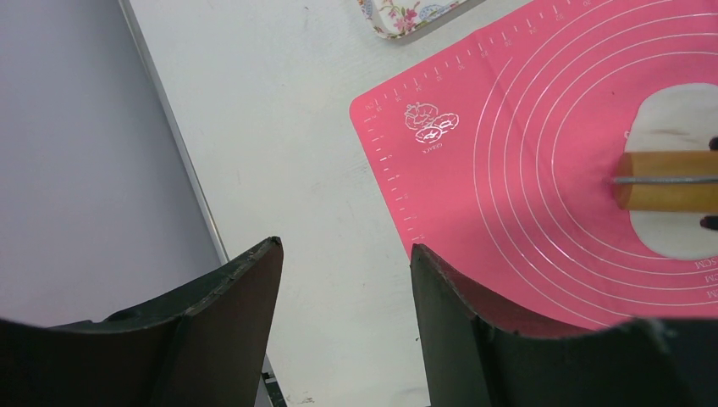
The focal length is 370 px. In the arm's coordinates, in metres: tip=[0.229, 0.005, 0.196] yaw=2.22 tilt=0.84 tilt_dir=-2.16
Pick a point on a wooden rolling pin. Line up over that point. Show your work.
Wooden rolling pin: pixel (669, 197)
Going straight down, the gripper lands at: (426, 205)
Gap right in the picture: about 0.166 m
Gap up in the picture: about 0.015 m
Picture right, in the arm's axes = (cos(yaw), sin(yaw)) = (cos(2.22), sin(2.22)) = (-0.605, 0.797)
Picture up, in the arm's axes = (-sin(yaw), cos(yaw)) = (-0.797, -0.605)
Move = gap right * picture right + gap up * picture up = 0.166 * (-0.605, 0.797) + 0.015 * (-0.797, -0.605) = (-0.112, 0.123) m
New position = tip + move = (0.229, 0.005) + (-0.112, 0.123) = (0.117, 0.128) m
Distance to move = sqrt((-0.112)^2 + 0.123^2) = 0.166 m
Lined up before the move (within 0.02 m)? 0.166 >= 0.02, so no
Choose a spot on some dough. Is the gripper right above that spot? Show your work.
Dough: pixel (676, 118)
Going straight down, the gripper lands at: (426, 205)
Gap right in the picture: about 0.177 m
Gap up in the picture: about 0.069 m
Picture right, in the arm's axes = (cos(yaw), sin(yaw)) = (cos(2.22), sin(2.22)) = (-0.605, 0.797)
Picture up, in the arm's axes = (-sin(yaw), cos(yaw)) = (-0.797, -0.605)
Move = gap right * picture right + gap up * picture up = 0.177 * (-0.605, 0.797) + 0.069 * (-0.797, -0.605) = (-0.162, 0.099) m
New position = tip + move = (0.229, 0.005) + (-0.162, 0.099) = (0.067, 0.104) m
Distance to move = sqrt((-0.162)^2 + 0.099^2) = 0.190 m
Lined up (within 0.02 m)? 0.190 >= 0.02, so no
